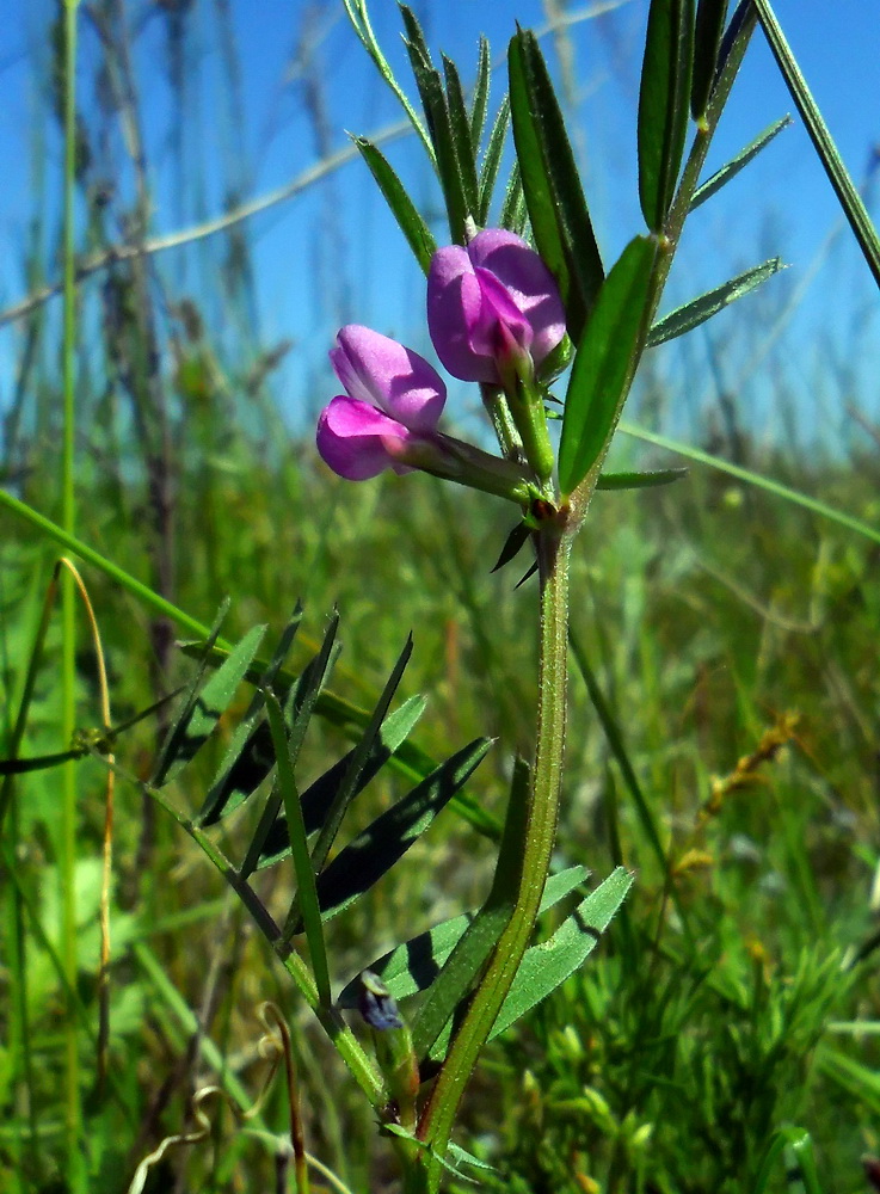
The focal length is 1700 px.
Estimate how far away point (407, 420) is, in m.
0.139
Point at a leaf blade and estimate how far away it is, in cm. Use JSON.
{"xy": [604, 363], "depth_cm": 12.6}
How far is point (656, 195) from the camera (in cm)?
12.7
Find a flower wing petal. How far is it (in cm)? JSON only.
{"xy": [388, 376], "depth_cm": 13.9}
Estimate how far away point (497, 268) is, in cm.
13.2
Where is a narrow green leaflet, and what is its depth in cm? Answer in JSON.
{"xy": [553, 183], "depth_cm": 12.8}
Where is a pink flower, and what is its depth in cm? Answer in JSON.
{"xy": [492, 307], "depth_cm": 13.1}
